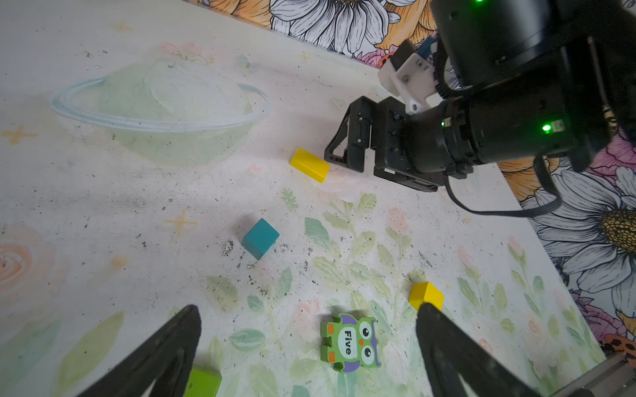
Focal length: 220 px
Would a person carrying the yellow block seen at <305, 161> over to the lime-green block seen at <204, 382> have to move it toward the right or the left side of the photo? left
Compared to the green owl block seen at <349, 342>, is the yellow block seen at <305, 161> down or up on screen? up
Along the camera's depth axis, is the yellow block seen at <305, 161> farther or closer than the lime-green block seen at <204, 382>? farther
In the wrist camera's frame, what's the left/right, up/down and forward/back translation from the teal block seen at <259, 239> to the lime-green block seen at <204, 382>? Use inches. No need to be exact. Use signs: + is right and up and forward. -1, -4, -3
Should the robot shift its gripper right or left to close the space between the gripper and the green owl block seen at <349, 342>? right
